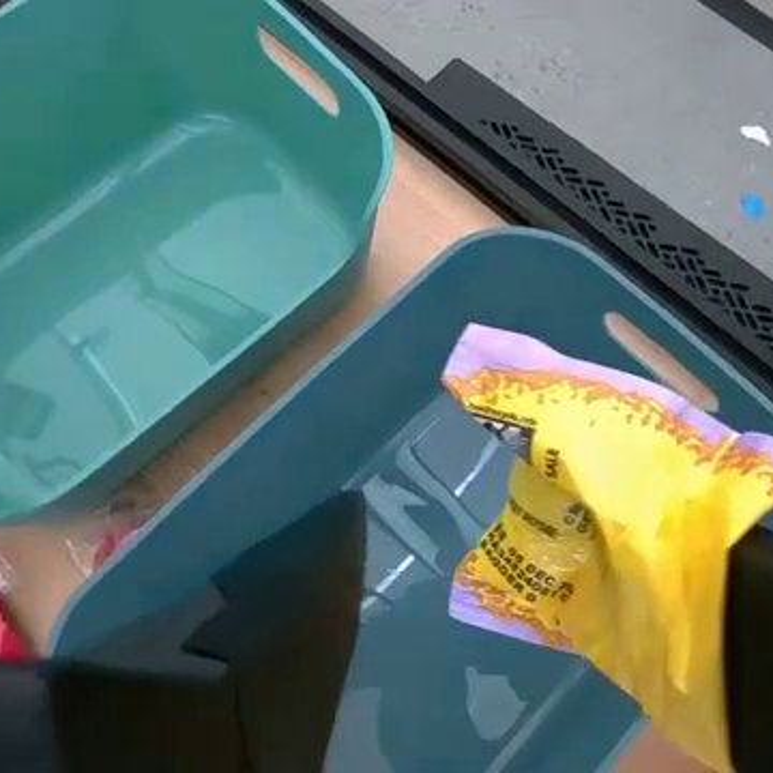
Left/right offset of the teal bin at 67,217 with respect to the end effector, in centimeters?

For the teal bin at 67,217: 17.9 centimeters left.

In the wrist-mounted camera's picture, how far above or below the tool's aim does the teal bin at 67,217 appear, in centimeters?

Just 2.1 centimeters up.

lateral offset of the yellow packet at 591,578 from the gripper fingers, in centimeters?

Looks like 0.8 centimeters right.

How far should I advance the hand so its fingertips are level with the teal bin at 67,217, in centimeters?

21.4 centimeters ahead.

